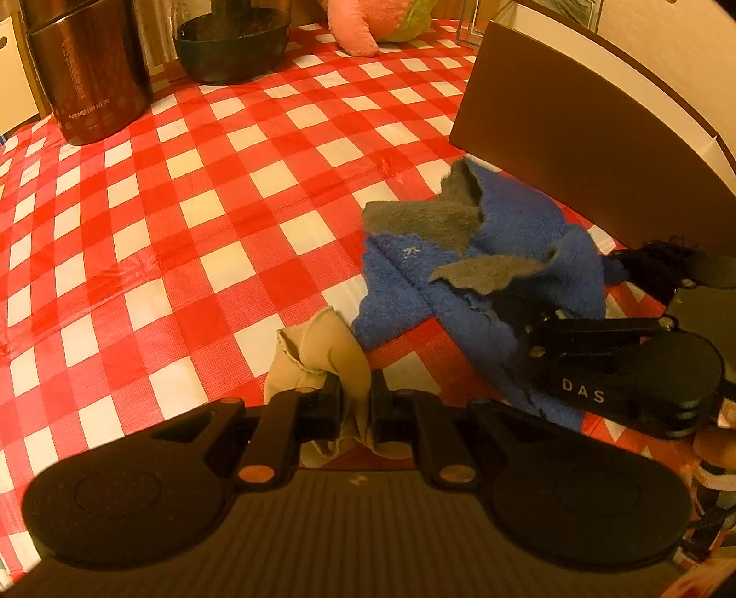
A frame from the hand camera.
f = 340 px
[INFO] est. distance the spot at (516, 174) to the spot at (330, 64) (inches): 8.9
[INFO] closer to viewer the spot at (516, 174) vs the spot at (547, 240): spot at (547, 240)
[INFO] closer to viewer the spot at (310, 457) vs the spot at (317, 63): spot at (310, 457)
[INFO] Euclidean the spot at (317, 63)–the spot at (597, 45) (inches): 13.8
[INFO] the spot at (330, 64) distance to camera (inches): 12.3
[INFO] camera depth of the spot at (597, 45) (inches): 10.2
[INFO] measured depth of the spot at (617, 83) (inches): 11.2
